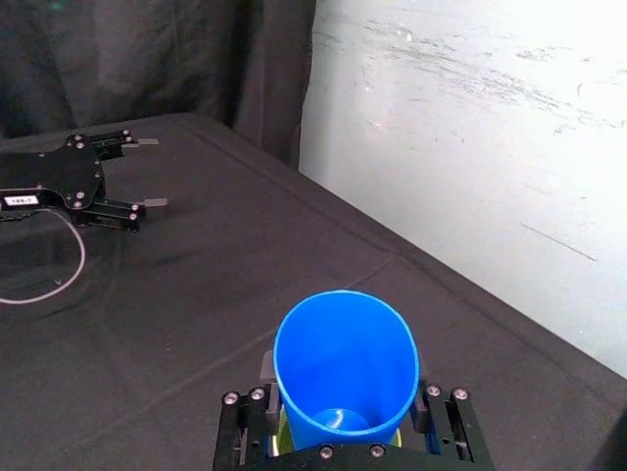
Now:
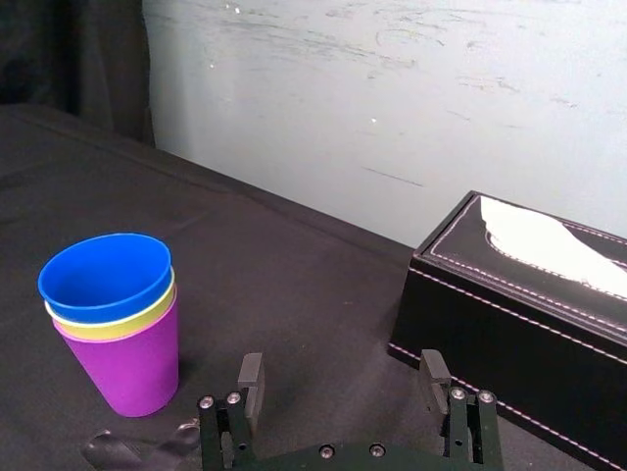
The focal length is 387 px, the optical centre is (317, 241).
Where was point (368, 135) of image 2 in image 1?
[539, 192]
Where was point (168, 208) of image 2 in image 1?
[330, 261]
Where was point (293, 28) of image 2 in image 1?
[471, 64]
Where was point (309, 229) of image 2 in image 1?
[481, 316]
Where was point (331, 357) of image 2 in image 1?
out of view
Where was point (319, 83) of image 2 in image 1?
[490, 127]
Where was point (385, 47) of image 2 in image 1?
[587, 100]
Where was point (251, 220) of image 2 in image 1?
[416, 292]
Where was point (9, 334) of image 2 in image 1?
[195, 396]
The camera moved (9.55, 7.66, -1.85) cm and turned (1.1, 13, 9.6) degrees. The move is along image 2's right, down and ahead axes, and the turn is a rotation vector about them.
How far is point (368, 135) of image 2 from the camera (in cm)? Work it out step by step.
Match in image 1: (539, 192)
Lens distortion: small
Corrected for the turn = (539, 192) rotated by (-1.1, -13, -9.6) degrees = (425, 178)
Disparity in x = 425 - 368 = 57 px
Pixels from centre = 425 - 317 = 108 px
Depth = (focal length × move right - pixels from centre × move ahead) / disparity = (387 × 9.55 - 108 × (-1.85)) / 57 = (3695.85 - (-199.8)) / 57 = 3895.65 / 57 = 68.3 cm
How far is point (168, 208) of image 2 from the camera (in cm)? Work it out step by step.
Match in image 1: (330, 261)
Lens distortion: small
Corrected for the turn = (330, 261) rotated by (-1.1, -13, -9.6) degrees = (246, 274)
Disparity in x = 246 - 168 = 78 px
Pixels from centre = 246 - 317 = -71 px
Depth = (focal length × move right - pixels from centre × move ahead) / disparity = (387 × 9.55 - (-71) × (-1.85)) / 78 = (3695.85 - 131.35) / 78 = 3564.5 / 78 = 45.7 cm
